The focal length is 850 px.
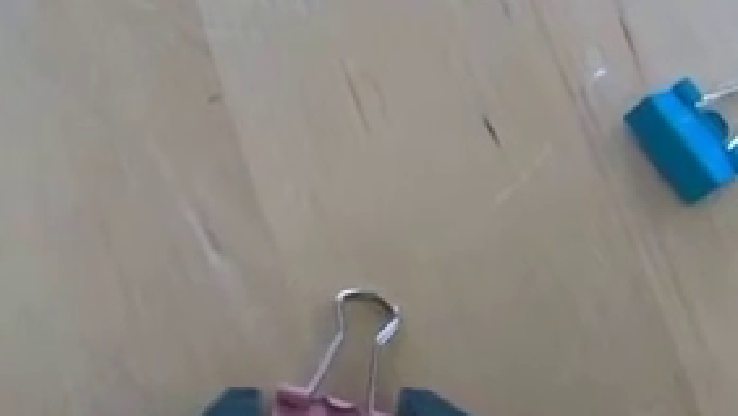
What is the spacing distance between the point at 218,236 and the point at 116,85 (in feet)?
0.078

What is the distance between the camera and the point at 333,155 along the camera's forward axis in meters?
0.108

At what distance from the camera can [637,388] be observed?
10.6cm

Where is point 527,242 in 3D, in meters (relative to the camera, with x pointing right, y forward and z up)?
(0.019, 0.108, -0.004)

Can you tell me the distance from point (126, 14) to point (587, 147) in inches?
2.41

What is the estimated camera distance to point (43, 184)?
0.332 ft

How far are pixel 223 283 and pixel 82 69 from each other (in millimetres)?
33

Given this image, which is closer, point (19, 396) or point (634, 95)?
point (19, 396)

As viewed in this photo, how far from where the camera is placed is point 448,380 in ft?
0.337

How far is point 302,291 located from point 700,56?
0.198ft

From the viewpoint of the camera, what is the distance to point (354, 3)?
113 mm

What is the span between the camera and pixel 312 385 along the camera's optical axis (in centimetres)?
10.0

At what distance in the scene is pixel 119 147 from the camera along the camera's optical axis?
0.342 ft

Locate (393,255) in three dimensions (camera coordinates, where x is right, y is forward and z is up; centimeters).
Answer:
(0.3, 10.6, -0.6)

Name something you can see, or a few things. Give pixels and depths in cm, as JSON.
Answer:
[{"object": "blue clip", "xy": [692, 134], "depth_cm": 11.1}]

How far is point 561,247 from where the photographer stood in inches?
4.28
